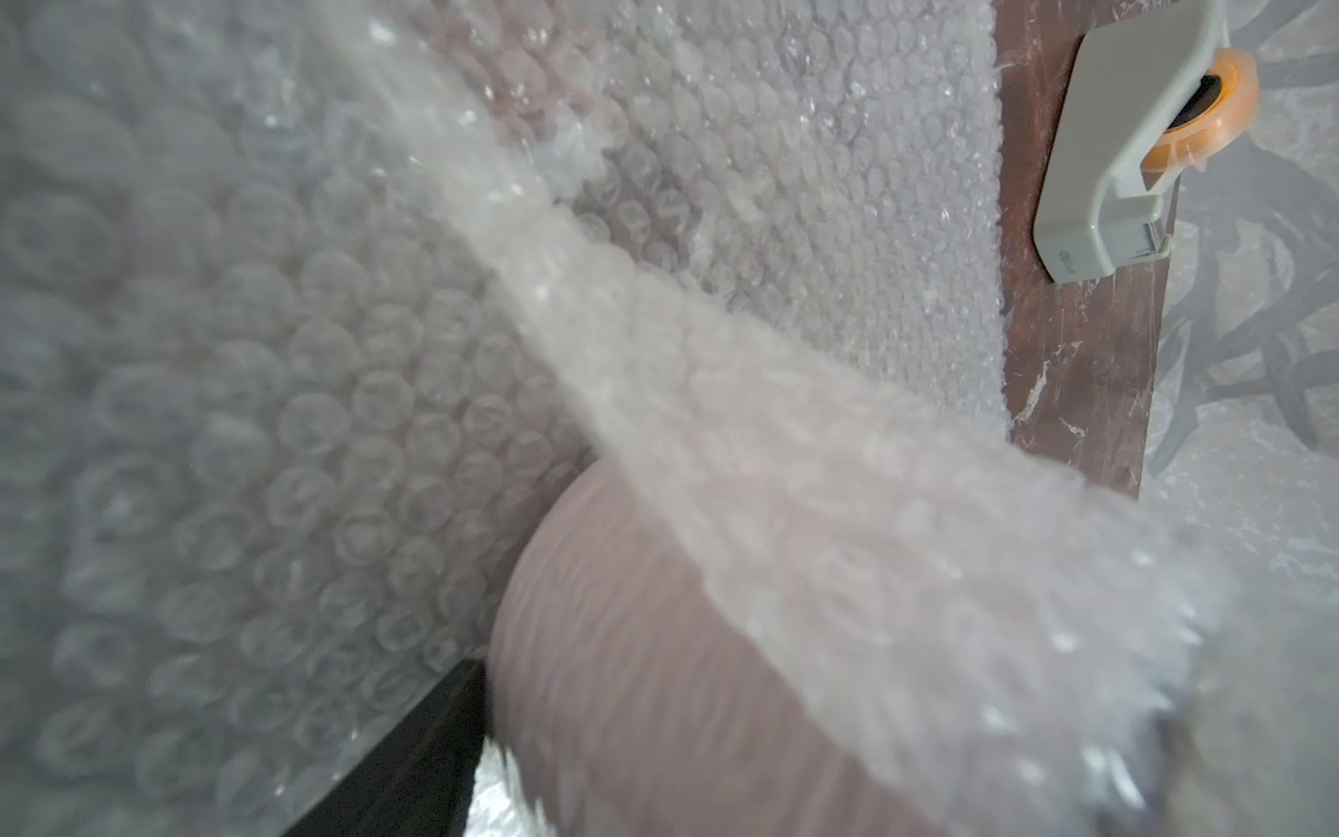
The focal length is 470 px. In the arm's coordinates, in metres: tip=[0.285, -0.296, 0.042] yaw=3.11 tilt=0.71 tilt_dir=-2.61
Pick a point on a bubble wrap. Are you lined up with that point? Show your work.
Bubble wrap: at (295, 440)
Spot straight below the gripper: (600, 618)
Error right in the image ≈ -0.058 m
Error up in the image ≈ 0.048 m
Image right, in the arm's axes = (cos(yaw), sin(yaw)) = (cos(3.11), sin(3.11)) = (-1.000, 0.032)
Image up, in the arm's axes = (-sin(yaw), cos(yaw)) = (-0.032, -1.000)
Move = error right × image right + error up × image up = -0.058 × (-1.000, 0.032) + 0.048 × (-0.032, -1.000) = (0.056, -0.050) m
Target = tip + move = (0.285, -0.296) + (0.056, -0.050) = (0.341, -0.346) m
Length of the move = √(0.056² + (-0.050)²) = 0.075 m
Lined up (within 0.02 m)? 0.075 ≥ 0.02, so no
